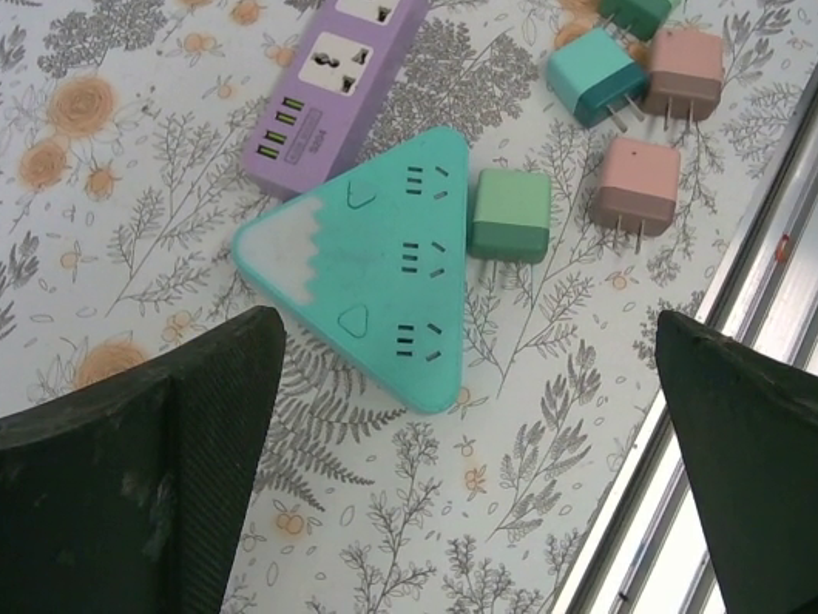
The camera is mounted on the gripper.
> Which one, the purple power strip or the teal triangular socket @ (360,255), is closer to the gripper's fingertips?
teal triangular socket
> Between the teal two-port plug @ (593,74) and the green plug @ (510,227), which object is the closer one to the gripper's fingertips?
green plug
